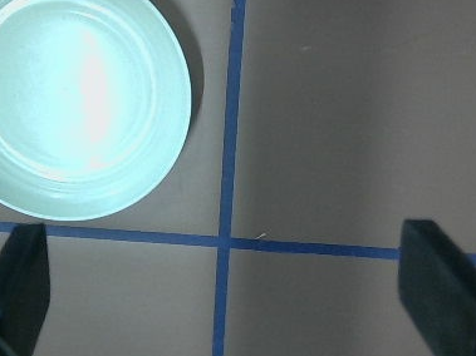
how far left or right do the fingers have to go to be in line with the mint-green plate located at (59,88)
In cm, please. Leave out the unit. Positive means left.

10.9

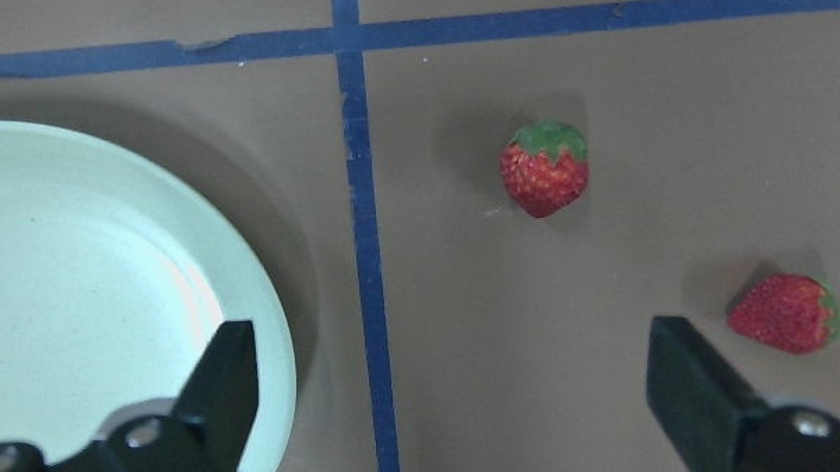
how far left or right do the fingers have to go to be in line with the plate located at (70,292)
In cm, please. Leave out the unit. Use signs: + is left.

14.4

